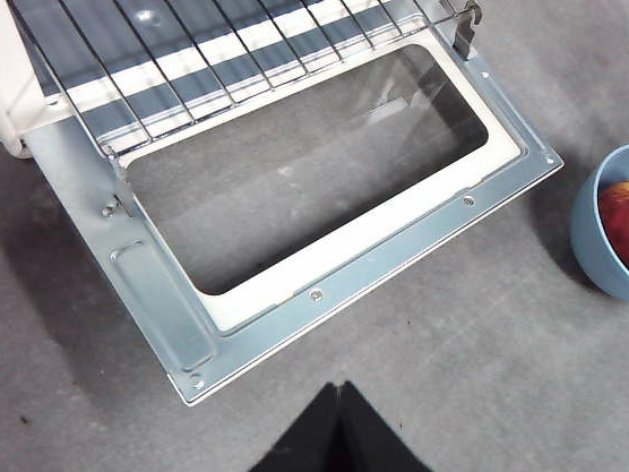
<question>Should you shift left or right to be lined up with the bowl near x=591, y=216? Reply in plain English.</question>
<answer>From the hand's current position, the bowl is to the right.</answer>
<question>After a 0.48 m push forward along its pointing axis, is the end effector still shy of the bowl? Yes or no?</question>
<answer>no</answer>
